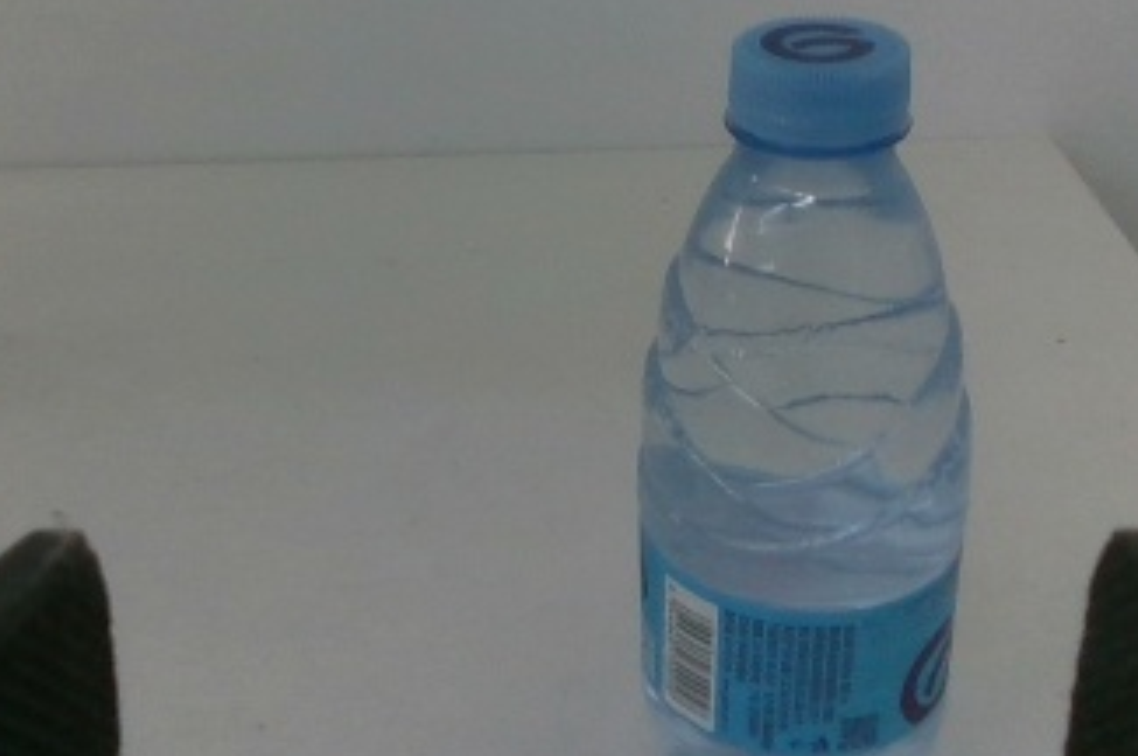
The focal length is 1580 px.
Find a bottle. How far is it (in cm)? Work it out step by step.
Position in the image: (803, 467)
Edges: (646, 421), (968, 421)
Span in the image = 968 − 646 = 322 px
Real span ≈ 5.9 cm
Depth = focal length × real span ÷ span in the image = 1580 × 5.9 ÷ 322 = 29.0 cm
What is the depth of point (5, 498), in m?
0.44
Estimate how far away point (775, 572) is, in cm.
28.9
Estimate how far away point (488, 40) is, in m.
0.63
